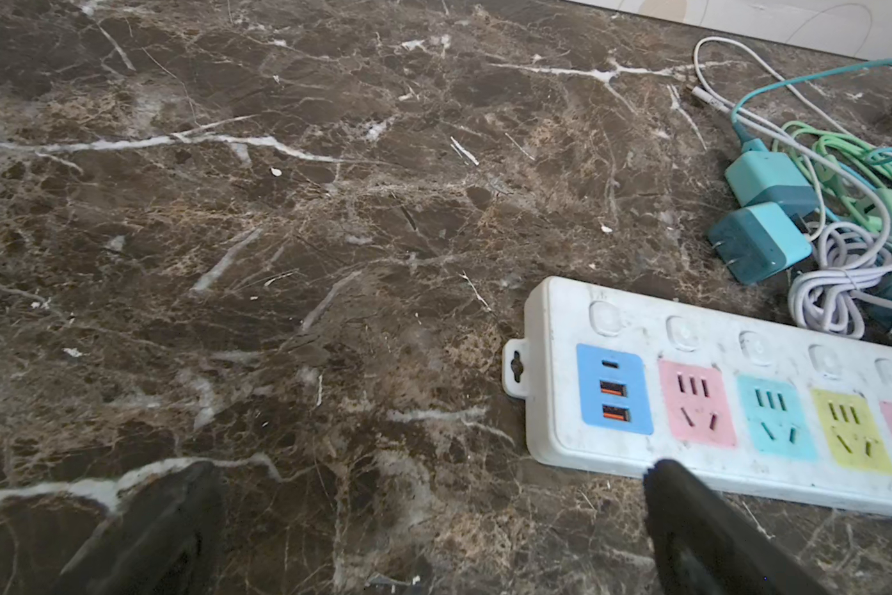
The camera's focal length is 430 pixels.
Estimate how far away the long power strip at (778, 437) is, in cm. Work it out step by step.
Real span ≈ 8.9 cm
Edges: (769, 497), (795, 327)
Apparent span = √((795 - 769)² + (497 - 327)²) = 172 px
Distance from the camera = focal length · real span / apparent span = 430 · 8.9 / 172 = 22.2 cm
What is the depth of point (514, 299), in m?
0.240
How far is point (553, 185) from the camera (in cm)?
28.9
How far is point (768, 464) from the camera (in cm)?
19.1
